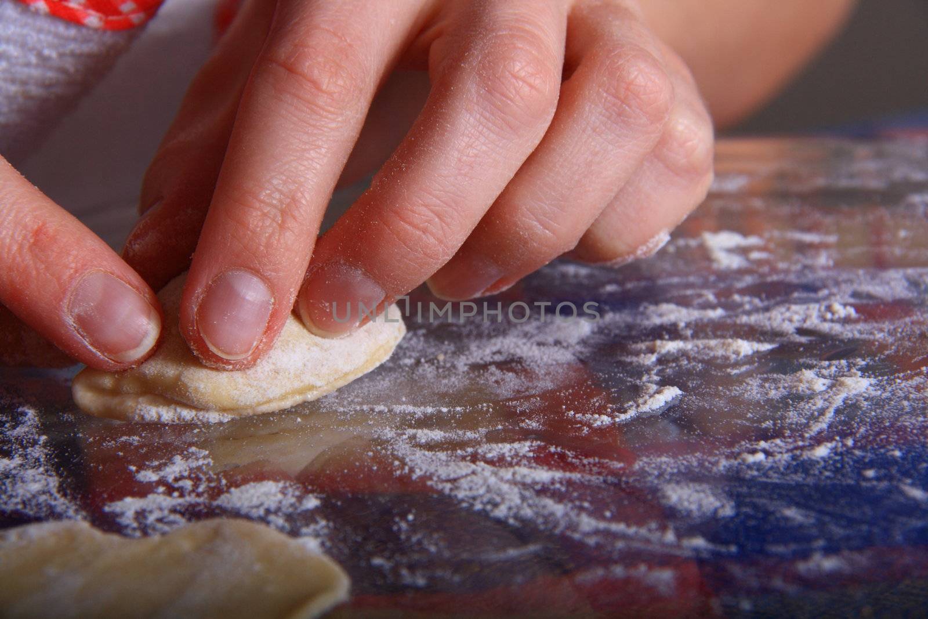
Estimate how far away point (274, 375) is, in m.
0.29
